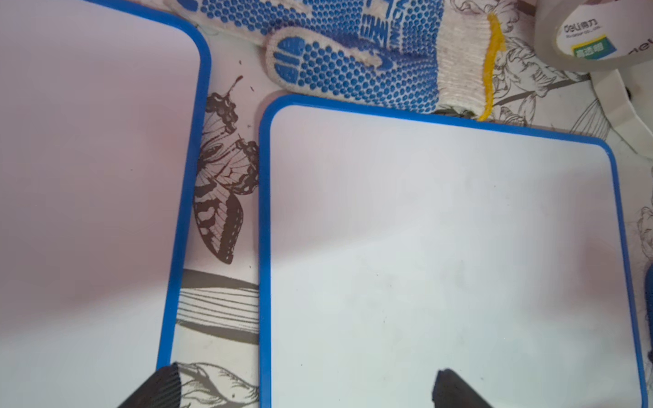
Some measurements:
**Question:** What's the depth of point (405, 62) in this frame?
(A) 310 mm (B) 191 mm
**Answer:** (B)

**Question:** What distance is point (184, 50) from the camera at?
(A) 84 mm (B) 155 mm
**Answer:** (B)

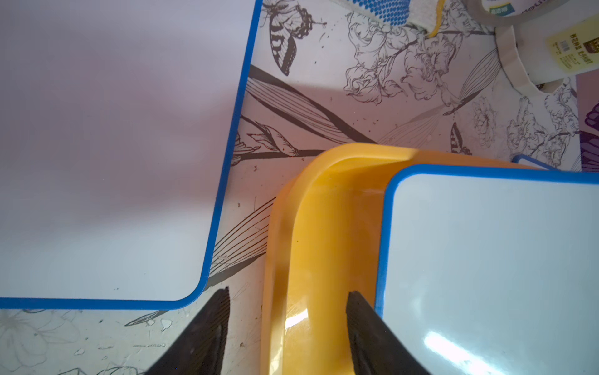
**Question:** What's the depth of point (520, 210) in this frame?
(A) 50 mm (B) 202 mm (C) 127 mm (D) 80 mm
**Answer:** (C)

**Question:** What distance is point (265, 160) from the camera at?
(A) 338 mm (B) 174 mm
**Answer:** (B)

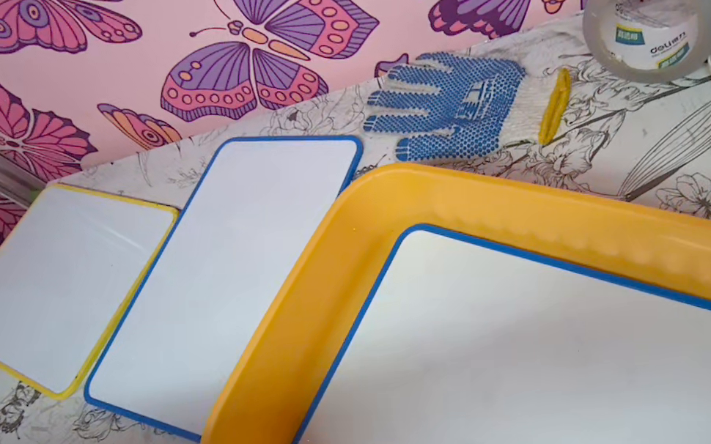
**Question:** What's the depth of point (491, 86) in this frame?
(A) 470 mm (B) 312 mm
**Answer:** (A)

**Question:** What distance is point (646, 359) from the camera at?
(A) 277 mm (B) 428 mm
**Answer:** (A)

